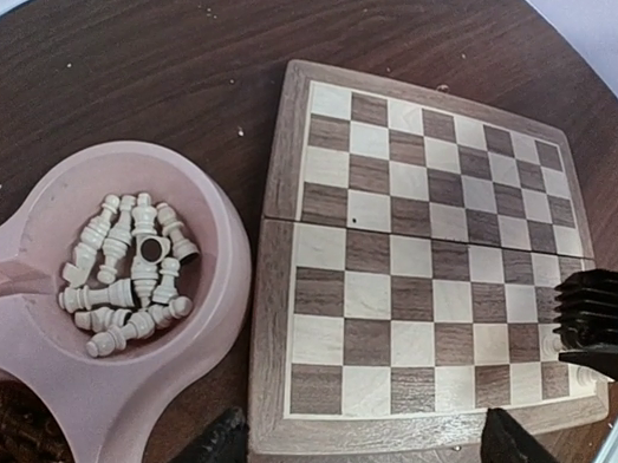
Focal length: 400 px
Operator: Tell me how much farther the gripper must advance to line up with the board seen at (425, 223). Report lengths in meters.
Robot: about 0.193 metres
Operator: Left or right of the claw is the pink double-bowl dish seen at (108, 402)?
Robot: left
Operator: Left/right offset of the white pawn seen at (76, 272) with respect to the end effector (meters)?
Robot: 0.176 metres to the left
Operator: Is the white pawn seen at (76, 272) still farther away than 0.05 metres along the line the tool tip is pointing?
Robot: yes
